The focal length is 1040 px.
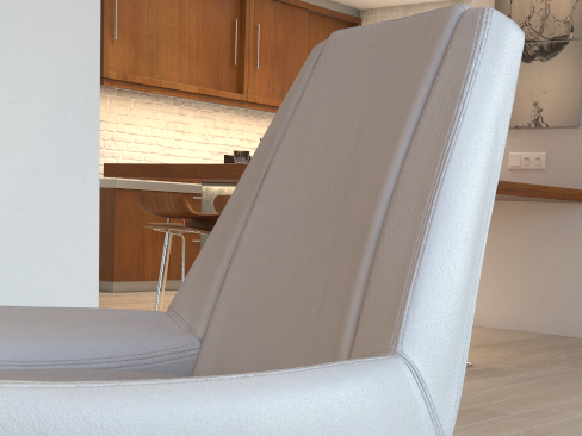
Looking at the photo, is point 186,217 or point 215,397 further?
point 186,217

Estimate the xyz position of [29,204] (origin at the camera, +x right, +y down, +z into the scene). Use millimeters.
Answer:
(-869, -38, 3557)

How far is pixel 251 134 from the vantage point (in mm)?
10634

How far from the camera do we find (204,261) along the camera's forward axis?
1832mm

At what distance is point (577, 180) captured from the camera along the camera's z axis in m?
6.59

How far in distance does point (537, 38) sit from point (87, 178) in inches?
155

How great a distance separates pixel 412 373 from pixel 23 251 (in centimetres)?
247

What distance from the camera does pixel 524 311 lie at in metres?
6.79

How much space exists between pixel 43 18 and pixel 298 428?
2792 millimetres

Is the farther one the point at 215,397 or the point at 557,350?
the point at 557,350

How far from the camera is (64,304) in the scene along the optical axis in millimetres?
3668

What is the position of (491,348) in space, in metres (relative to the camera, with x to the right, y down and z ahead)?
(1.13, 0.73, 5.76)

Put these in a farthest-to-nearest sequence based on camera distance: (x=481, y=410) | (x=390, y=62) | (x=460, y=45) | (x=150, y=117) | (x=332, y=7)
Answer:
(x=332, y=7), (x=150, y=117), (x=481, y=410), (x=390, y=62), (x=460, y=45)

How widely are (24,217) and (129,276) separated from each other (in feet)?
17.0

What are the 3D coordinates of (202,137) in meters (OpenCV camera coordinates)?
(-0.83, -0.74, 10.13)

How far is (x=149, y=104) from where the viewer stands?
9.63 metres

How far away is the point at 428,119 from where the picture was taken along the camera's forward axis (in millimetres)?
1488

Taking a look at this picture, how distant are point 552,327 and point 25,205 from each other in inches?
161

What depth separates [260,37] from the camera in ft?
33.1

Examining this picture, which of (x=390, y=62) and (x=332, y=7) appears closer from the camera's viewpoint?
(x=390, y=62)

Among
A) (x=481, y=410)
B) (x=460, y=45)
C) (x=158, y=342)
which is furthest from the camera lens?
(x=481, y=410)

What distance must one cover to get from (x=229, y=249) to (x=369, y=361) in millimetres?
592

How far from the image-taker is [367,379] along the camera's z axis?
1.20 meters
